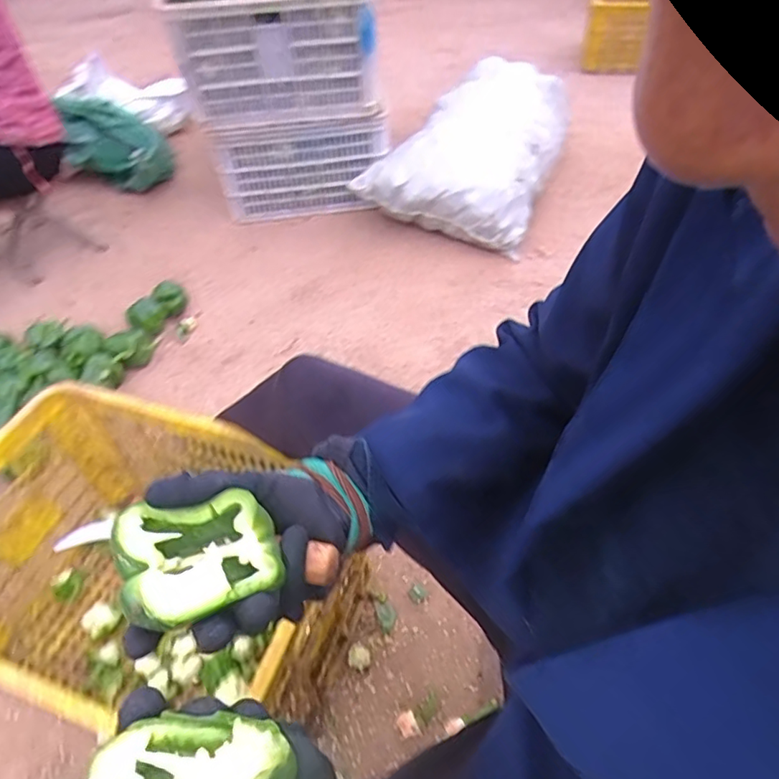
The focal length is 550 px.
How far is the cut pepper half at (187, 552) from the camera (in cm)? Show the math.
Edge pixels: (119, 574), (279, 541)
Physical size: about 10.0 cm
Size in pixels = sqrt((279 - 119)^2 + (574 - 541)^2) = 163 px
Distance from the camera = focal length * physical size / size in pixels = 550 * 10.0 / 163 = 33.7 cm
